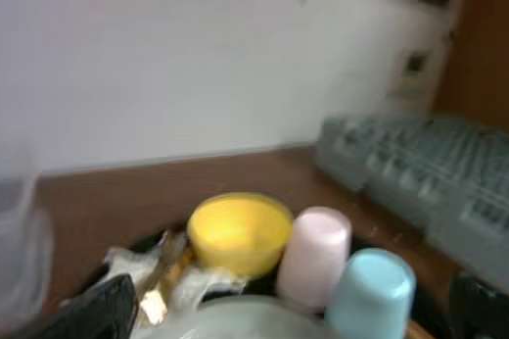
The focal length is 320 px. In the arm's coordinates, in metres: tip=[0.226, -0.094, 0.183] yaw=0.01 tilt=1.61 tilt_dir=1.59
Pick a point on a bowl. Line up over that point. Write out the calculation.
Bowl: pixel (239, 230)
Going straight down, the gripper lands: below the picture
Error right in the picture ≈ -0.051 m
Error up in the picture ≈ 0.287 m
Picture right, in the arm's axes = (cos(yaw), sin(yaw)) = (cos(0.01), sin(0.01)) = (1.000, 0.010)
Picture up, in the arm's axes = (-sin(yaw), cos(yaw)) = (-0.010, 1.000)
Move = error right · picture right + error up · picture up = -0.051 · (1.000, 0.010) + 0.287 · (-0.010, 1.000) = (-0.054, 0.286) m
Target = tip + move = (0.226, -0.094) + (-0.054, 0.286) = (0.172, 0.192) m
Length of the move = √((-0.054)² + 0.286²) = 0.291 m
Lined up to begin with (within 0.02 m)? 0.291 ≥ 0.02, so no
